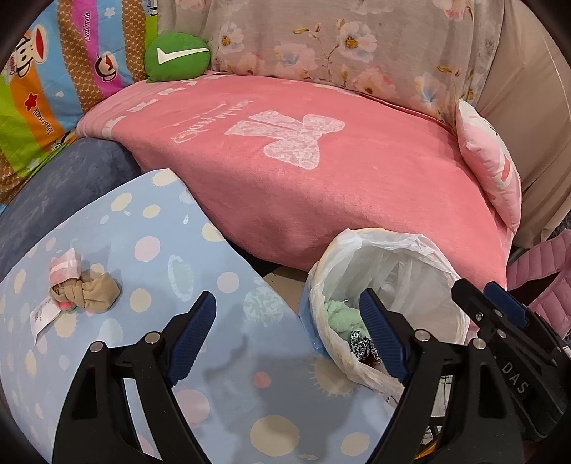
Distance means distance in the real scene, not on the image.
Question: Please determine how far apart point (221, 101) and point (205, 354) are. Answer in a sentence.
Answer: The distance separating point (221, 101) and point (205, 354) is roughly 66.2 cm.

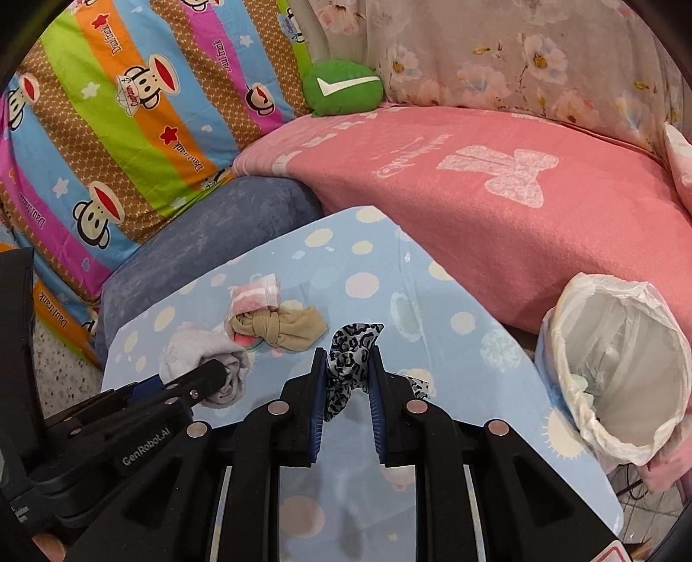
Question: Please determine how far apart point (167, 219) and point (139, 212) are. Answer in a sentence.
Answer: The distance separating point (167, 219) and point (139, 212) is roughly 12.3 cm.

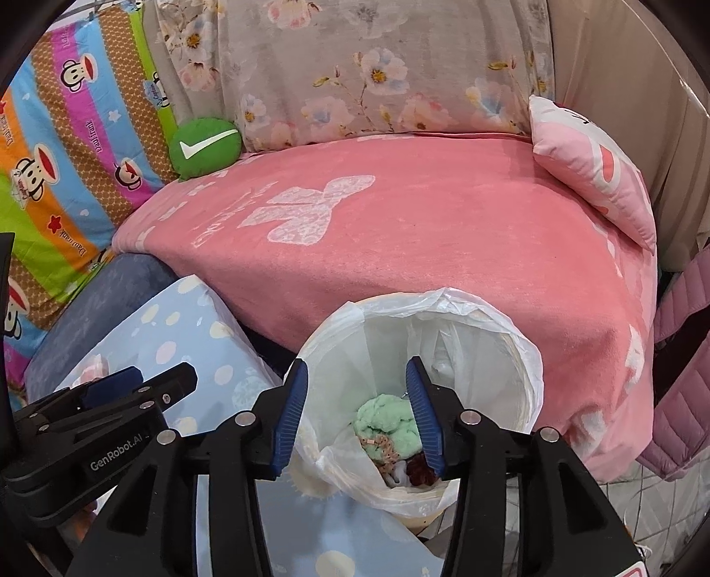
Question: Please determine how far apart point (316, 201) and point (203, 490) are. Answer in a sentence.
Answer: The distance separating point (316, 201) and point (203, 490) is roughly 52.0 cm.

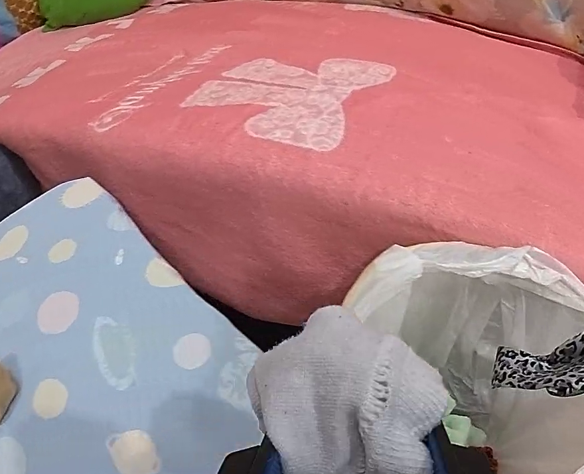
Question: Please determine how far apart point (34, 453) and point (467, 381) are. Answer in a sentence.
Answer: The distance separating point (34, 453) and point (467, 381) is roughly 45.4 cm.

